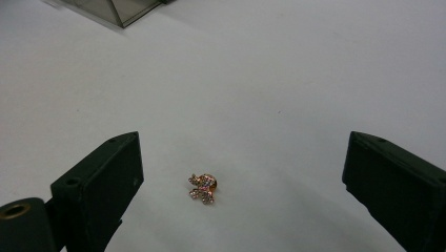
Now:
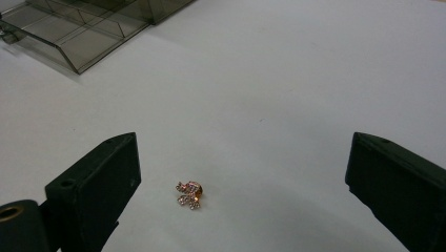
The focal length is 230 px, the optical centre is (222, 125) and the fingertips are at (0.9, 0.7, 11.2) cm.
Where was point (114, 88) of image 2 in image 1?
[121, 68]
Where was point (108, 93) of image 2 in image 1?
[115, 74]
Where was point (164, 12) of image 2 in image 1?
out of view
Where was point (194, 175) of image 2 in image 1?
[207, 167]
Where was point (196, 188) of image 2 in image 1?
[211, 182]
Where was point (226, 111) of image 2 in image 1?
[240, 101]
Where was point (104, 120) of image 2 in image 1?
[110, 102]
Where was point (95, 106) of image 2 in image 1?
[100, 86]
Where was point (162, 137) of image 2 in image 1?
[173, 124]
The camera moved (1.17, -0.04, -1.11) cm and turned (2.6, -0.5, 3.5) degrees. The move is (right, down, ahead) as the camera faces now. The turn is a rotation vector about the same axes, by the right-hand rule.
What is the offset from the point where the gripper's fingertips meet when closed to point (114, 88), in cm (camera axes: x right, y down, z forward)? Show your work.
In image 1: (121, 68)
Lens distortion: small
Corrected for the turn = (121, 68) rotated by (-2.6, 0.5, -3.5) degrees = (121, 85)
Disparity in x = 121 - 114 = 7 px, too small to triangulate
Depth ≈ 20.2 cm
Right of the camera = (x - centre x) * depth / focal length = (114 - 222) * 20.2 / 230 = -9.5 cm
Down from the camera = (y - centre y) * depth / focal length = (88 - 125) * 20.2 / 230 = -3.2 cm
Offset = (right, down, depth) - fingertips = (-9.5, -3.2, 20.2) - (0.9, 0.7, 11.2) = (-10.4, -3.9, 9.0) cm
Between the fingers? no
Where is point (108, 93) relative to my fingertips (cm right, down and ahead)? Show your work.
In image 1: (115, 74)
Lens distortion: small
Corrected for the turn = (115, 74) rotated by (-2.6, 0.5, -3.5) degrees = (116, 91)
Disparity in x = 116 - 108 = 8 px, too small to triangulate
Depth ≈ 19.8 cm
Right of the camera = (x - centre x) * depth / focal length = (108 - 222) * 19.8 / 230 = -9.8 cm
Down from the camera = (y - centre y) * depth / focal length = (93 - 125) * 19.8 / 230 = -2.8 cm
Offset = (right, down, depth) - fingertips = (-9.8, -2.8, 19.8) - (0.9, 0.7, 11.2) = (-10.7, -3.5, 8.6) cm
Between the fingers? no
